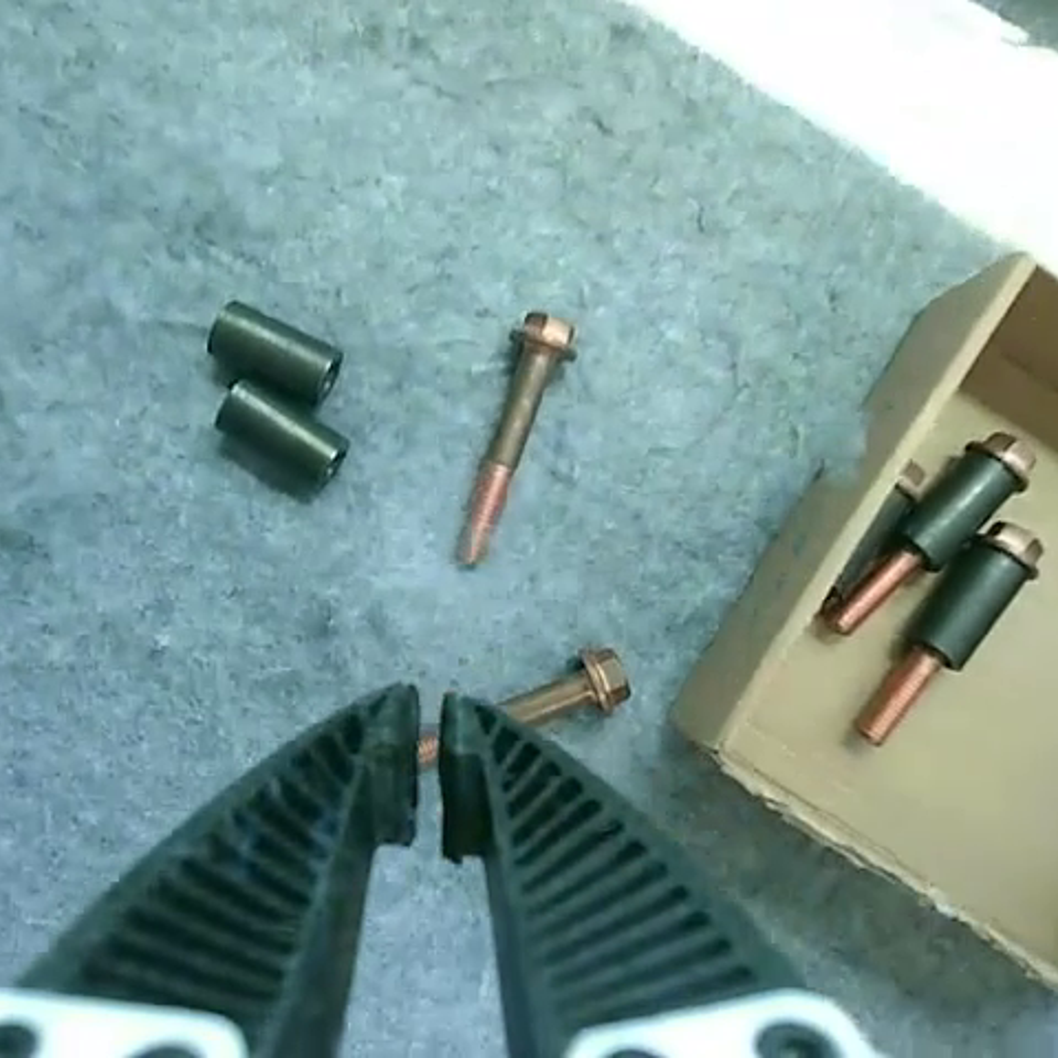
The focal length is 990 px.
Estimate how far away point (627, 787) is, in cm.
29.2
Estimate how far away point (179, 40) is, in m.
0.298
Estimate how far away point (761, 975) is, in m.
0.081
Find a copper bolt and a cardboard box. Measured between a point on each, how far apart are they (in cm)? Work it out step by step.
Copper bolt: pixel (547, 340), depth ≈ 28.3 cm
Cardboard box: pixel (1017, 799), depth ≈ 29.7 cm
Gap across the image ≈ 19.4 cm
Depth gap = 29.7 - 28.3 = 1.4 cm
Straight-line distance = √(gap across the image² + depth gap²) = √(19.4² + 1.4²) = 19.5 cm
